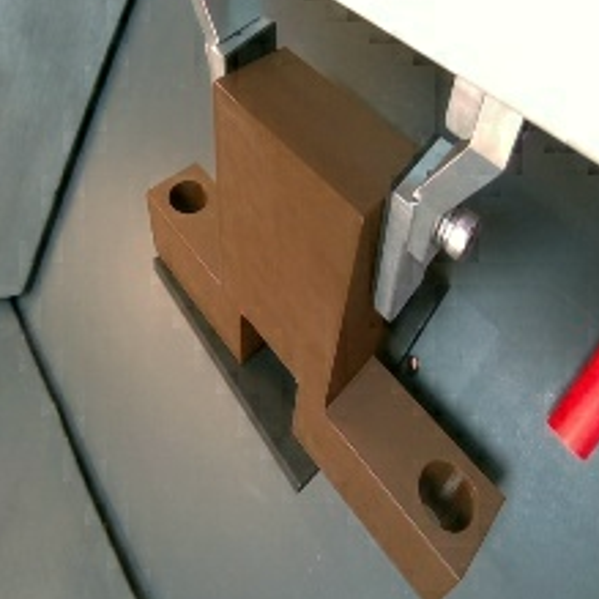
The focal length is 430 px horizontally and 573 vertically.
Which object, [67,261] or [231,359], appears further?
[67,261]

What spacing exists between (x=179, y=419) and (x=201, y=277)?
3.87 inches

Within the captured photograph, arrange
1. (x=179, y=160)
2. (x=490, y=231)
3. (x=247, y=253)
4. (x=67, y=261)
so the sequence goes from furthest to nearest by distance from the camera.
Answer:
(x=67, y=261) → (x=179, y=160) → (x=490, y=231) → (x=247, y=253)

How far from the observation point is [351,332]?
140 mm

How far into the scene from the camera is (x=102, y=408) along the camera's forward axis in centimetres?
30.4

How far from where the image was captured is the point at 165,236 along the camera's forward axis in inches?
8.22

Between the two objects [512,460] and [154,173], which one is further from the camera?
[154,173]

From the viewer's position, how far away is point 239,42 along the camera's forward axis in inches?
5.29

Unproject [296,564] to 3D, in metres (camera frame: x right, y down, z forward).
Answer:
(-0.001, 0.103, 0.218)

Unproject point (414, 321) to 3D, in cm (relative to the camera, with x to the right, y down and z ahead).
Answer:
(5.0, 0.7, 18.5)

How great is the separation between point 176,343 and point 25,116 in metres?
0.18

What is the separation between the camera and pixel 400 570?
15.4cm

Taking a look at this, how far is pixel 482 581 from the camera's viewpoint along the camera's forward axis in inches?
6.83

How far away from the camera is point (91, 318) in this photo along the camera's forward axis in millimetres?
314

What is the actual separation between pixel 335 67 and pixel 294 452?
0.475ft

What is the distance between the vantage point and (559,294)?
0.539 ft

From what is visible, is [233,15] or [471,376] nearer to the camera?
[233,15]

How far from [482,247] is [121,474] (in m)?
0.25

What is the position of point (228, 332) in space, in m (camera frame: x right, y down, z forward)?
(-0.032, 0.011, 0.195)

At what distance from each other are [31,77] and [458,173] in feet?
1.06

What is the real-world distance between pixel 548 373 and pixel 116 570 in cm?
26.7

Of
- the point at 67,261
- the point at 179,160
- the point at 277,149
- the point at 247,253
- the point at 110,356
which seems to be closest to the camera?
the point at 277,149

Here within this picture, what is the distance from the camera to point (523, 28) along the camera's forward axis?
6.3 cm
